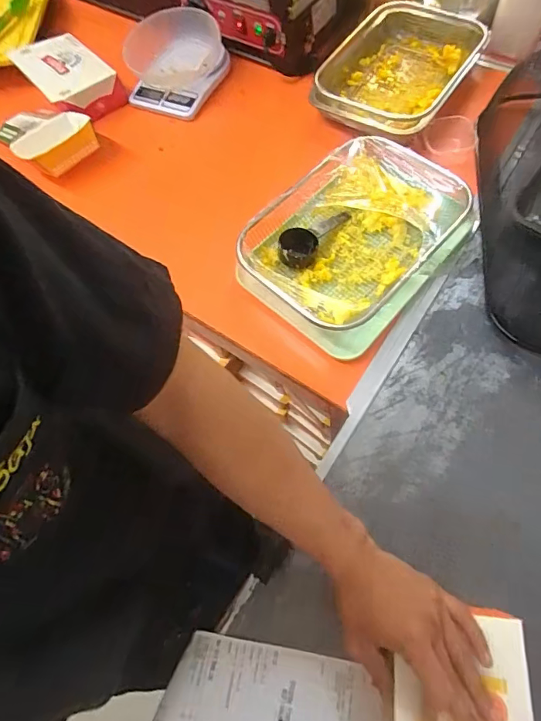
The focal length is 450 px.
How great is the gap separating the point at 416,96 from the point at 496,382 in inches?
21.11

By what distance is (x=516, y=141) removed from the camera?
663 mm

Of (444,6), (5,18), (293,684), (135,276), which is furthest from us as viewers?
(5,18)

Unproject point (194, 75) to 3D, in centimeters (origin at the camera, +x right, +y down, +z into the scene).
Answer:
(-13.3, -51.2, 75.5)

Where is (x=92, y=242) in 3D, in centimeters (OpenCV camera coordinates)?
(-11.2, -7.8, 29.0)

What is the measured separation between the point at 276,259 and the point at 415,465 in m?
0.323

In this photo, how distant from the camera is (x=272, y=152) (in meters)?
0.809

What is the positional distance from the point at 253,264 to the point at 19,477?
0.373 meters

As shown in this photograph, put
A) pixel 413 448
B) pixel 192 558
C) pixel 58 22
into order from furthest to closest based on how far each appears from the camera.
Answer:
pixel 58 22 > pixel 192 558 > pixel 413 448

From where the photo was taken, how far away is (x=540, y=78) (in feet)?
2.032

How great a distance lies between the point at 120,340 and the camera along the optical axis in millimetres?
298

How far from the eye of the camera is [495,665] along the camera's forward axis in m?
0.384

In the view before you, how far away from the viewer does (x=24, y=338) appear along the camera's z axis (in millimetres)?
253

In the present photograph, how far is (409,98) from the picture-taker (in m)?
0.732

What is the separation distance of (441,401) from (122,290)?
393 millimetres

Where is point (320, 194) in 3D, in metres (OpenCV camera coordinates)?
(0.071, -0.235, 0.593)

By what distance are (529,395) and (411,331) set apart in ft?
0.517

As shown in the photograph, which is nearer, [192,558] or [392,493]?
[392,493]

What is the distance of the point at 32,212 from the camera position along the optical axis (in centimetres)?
26.1

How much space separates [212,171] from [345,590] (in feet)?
2.337

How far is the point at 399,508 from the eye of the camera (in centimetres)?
50.1

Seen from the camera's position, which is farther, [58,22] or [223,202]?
[58,22]

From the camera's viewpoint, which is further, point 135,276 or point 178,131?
point 178,131
